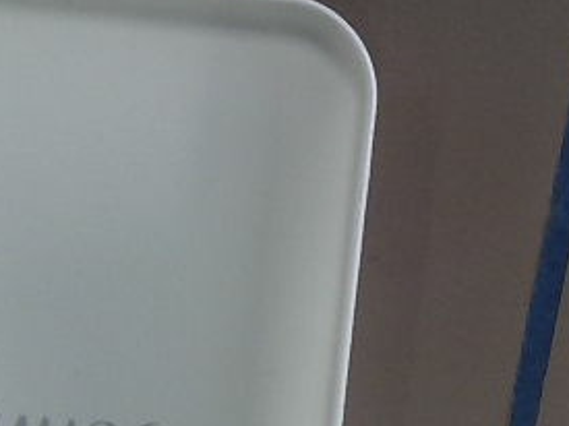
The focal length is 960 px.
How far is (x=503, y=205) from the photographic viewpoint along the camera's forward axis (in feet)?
1.067

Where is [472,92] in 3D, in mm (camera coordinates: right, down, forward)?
(65, -42, 326)

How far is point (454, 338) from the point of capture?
1.070ft

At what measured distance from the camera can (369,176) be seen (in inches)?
12.92

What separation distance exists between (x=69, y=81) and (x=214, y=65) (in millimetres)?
49

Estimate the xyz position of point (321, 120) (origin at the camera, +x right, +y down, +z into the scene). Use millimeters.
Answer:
(13, -31, 327)

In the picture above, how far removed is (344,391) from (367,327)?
2.3 cm

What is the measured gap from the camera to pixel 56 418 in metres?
0.335

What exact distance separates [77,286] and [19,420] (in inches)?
1.97

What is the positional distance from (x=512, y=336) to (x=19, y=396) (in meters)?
0.170

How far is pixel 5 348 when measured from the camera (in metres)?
0.337

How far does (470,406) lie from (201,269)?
0.104 m

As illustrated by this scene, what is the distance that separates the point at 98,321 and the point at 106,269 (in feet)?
0.059

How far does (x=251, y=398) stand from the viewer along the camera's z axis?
1.082 feet

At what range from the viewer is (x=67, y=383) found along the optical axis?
33.5 centimetres

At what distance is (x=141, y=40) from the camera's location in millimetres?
333

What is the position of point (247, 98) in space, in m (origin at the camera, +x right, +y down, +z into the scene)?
(-0.012, -0.039, 0.330)

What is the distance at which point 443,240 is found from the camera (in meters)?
0.327
